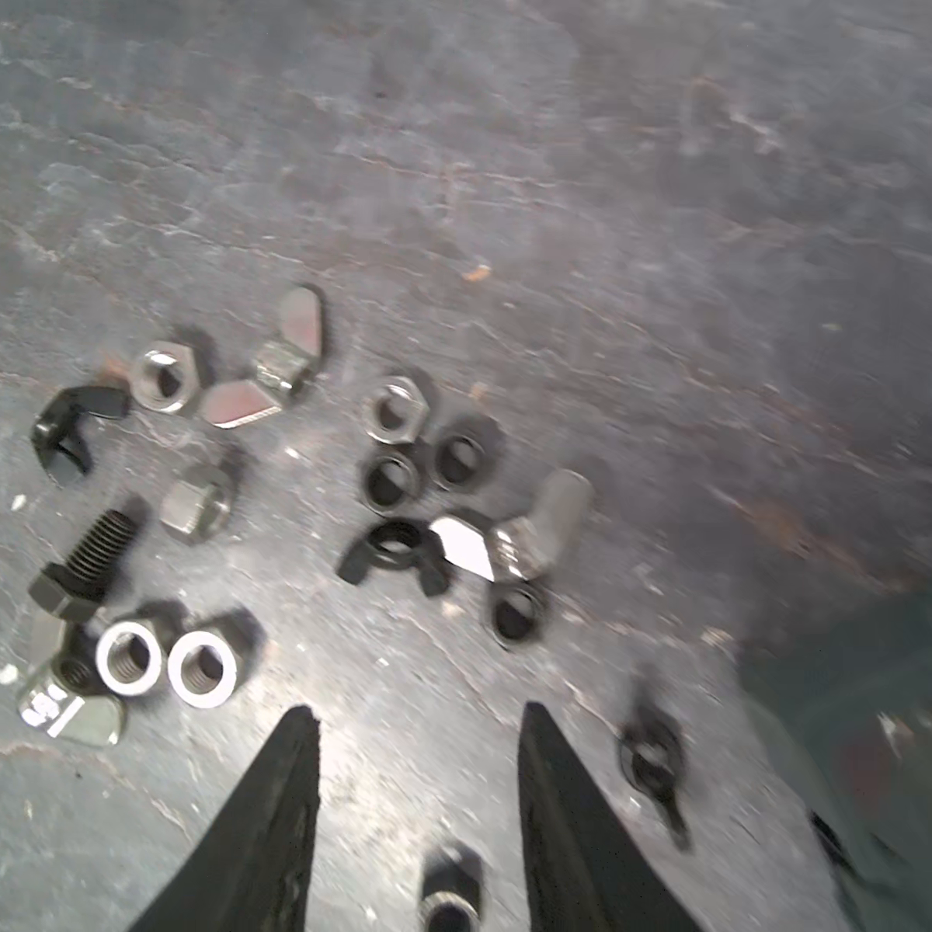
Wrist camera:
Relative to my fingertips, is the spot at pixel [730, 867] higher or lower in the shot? Lower.
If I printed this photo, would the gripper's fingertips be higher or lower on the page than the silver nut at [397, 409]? Lower.
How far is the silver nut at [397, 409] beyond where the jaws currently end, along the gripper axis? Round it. About 11 cm.
